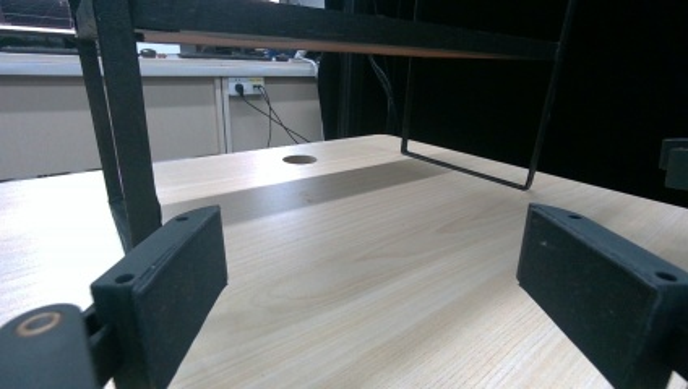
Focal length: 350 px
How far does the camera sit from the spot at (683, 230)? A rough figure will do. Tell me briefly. Approximately 0.33 metres.
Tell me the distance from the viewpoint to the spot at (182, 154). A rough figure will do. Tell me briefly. Roughly 1.43 metres from the viewpoint.
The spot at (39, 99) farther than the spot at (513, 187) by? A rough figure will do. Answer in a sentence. The spot at (39, 99) is farther by 0.67 metres.
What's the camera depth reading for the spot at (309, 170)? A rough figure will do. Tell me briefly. About 0.47 metres from the camera.
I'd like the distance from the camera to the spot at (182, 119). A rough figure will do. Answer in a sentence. The depth is 1.39 metres.
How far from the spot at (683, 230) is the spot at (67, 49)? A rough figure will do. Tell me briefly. Straight line: 1.88 metres.
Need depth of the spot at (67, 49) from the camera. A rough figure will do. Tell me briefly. About 1.39 metres.
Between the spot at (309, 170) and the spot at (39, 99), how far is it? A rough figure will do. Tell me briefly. About 1.15 metres.
